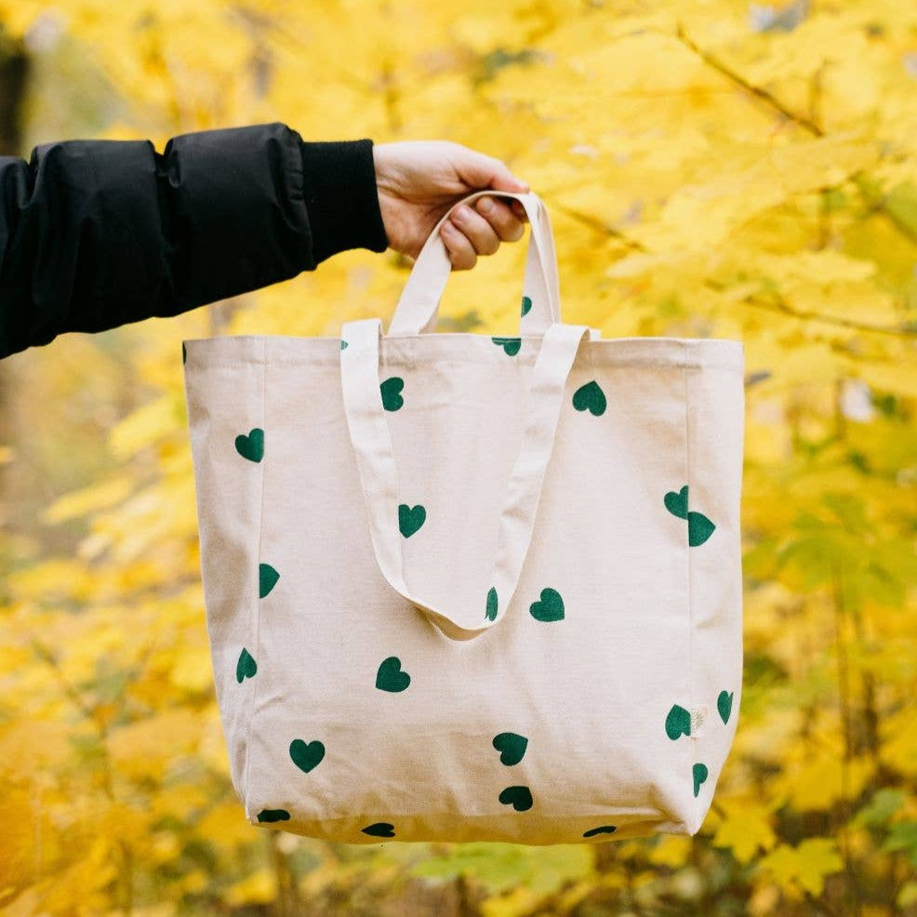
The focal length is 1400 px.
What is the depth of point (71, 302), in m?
1.06
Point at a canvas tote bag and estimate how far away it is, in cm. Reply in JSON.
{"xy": [473, 571], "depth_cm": 104.4}
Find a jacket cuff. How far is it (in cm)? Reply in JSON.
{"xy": [341, 197], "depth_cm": 111.0}
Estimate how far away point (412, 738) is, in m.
1.02
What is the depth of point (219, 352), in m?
1.08
